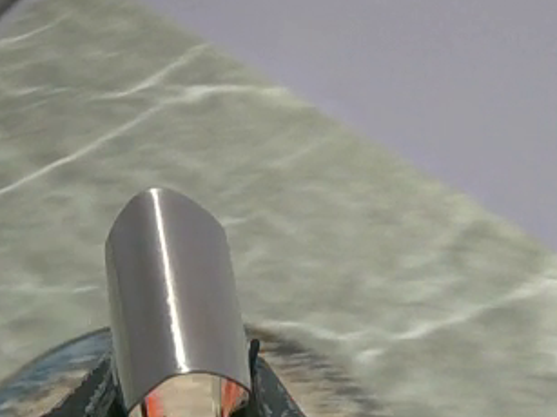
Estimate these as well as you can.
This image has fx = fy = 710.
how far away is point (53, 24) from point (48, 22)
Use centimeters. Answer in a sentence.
It's about 0.4 cm.
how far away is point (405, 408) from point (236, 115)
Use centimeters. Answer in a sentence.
It's about 22.8 cm.
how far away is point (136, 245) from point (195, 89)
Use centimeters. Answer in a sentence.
It's about 38.9 cm.
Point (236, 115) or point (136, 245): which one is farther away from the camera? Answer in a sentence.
The farther one is point (236, 115).
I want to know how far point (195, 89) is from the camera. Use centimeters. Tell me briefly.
50.8 cm from the camera.
